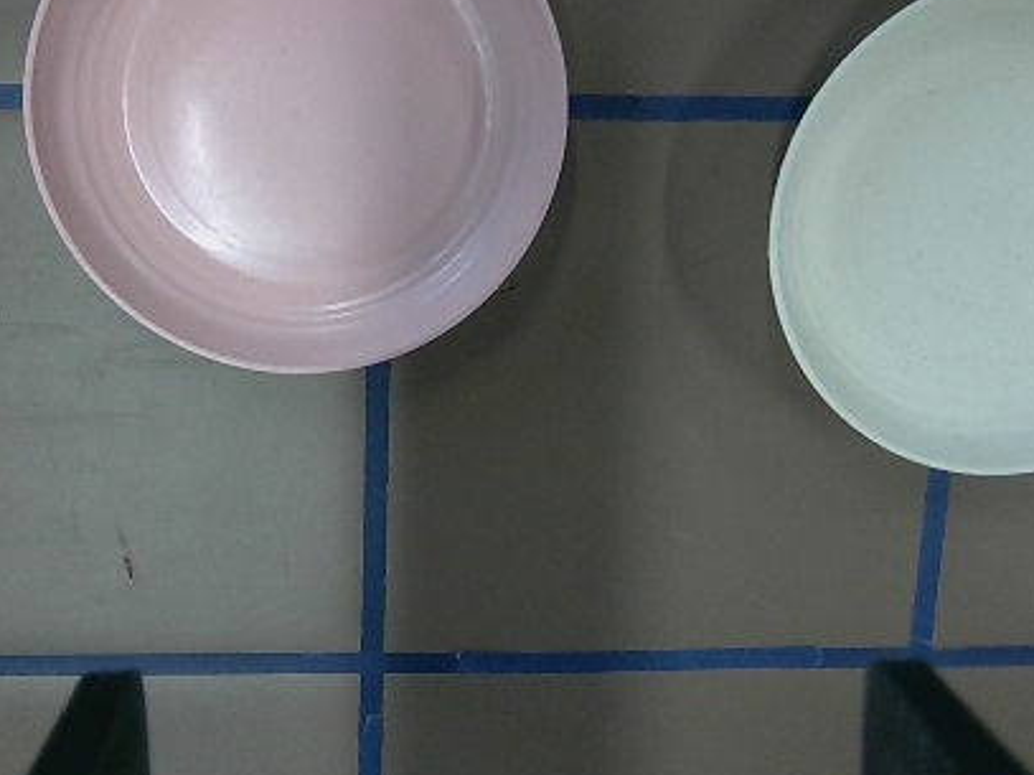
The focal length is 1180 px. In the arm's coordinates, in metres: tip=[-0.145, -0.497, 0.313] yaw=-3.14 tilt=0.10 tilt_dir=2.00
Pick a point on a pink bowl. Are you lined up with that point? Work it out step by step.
Pink bowl: at (301, 92)
Going straight down, the gripper lands at: (404, 259)
Offset right in the picture ≈ -0.039 m
Offset up in the picture ≈ 0.067 m
Picture right, in the arm's axes = (cos(yaw), sin(yaw)) = (cos(-3.14), sin(-3.14)) = (-1.000, -0.002)
Picture up, in the arm's axes = (-sin(yaw), cos(yaw)) = (0.002, -1.000)
Move = offset right * picture right + offset up * picture up = -0.039 * (-1.000, -0.002) + 0.067 * (0.002, -1.000) = (0.039, -0.067) m
Goal = tip + move = (-0.145, -0.497) + (0.039, -0.067) = (-0.106, -0.564) m
Length of the move = sqrt(0.039^2 + (-0.067)^2) = 0.078 m
Lined up (within 0.02 m)? 0.078 >= 0.02, so no
